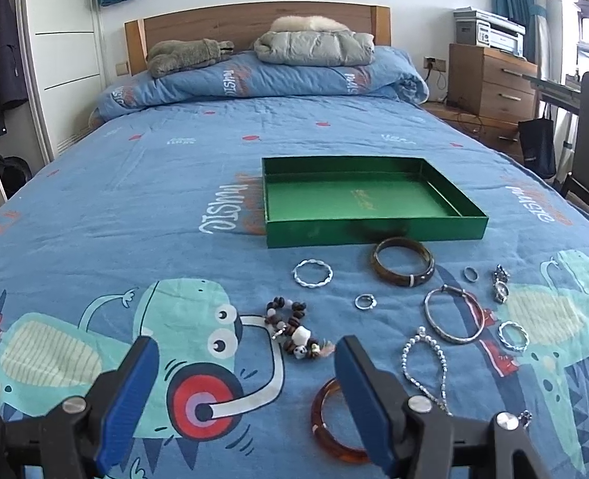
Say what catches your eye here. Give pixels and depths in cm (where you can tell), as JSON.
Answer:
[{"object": "amber bangle", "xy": [339, 426]}, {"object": "green tray", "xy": [374, 228], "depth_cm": 37.5}]

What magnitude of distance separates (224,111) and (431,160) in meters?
0.76

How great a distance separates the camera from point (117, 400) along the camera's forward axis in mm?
69

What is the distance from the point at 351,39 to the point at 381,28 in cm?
51.2

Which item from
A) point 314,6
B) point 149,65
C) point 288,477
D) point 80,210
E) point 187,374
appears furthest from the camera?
point 314,6

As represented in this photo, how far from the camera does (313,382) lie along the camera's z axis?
0.24 meters

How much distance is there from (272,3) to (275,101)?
0.82 metres

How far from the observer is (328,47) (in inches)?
50.24

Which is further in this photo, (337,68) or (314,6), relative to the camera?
(314,6)

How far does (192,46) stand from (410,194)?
4.217ft

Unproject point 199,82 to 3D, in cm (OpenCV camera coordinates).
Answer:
(-40.0, -70.4, 127.5)

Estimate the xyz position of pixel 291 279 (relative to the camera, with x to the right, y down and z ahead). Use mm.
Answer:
(-3, 41, 337)

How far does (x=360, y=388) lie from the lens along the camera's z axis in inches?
3.54

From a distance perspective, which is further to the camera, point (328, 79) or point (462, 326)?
point (328, 79)

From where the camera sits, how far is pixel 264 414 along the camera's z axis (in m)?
0.22

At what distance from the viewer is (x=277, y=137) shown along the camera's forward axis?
77.7cm

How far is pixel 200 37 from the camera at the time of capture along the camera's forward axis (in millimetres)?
1560

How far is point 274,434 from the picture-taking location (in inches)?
8.02
